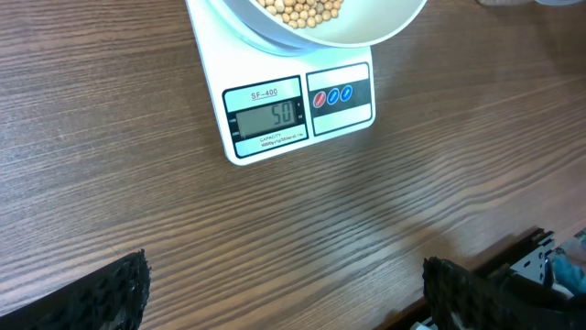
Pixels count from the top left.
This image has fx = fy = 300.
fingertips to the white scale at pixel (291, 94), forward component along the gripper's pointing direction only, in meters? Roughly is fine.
0.18 m
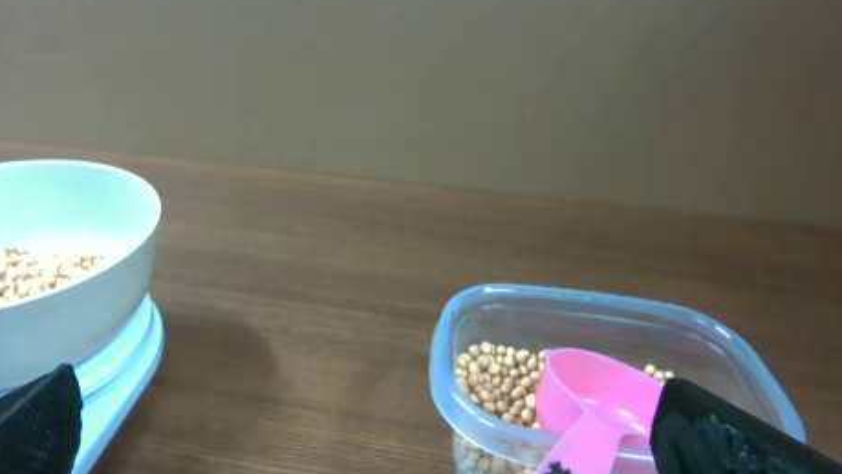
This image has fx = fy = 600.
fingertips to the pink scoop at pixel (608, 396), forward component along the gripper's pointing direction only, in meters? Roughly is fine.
0.17 m
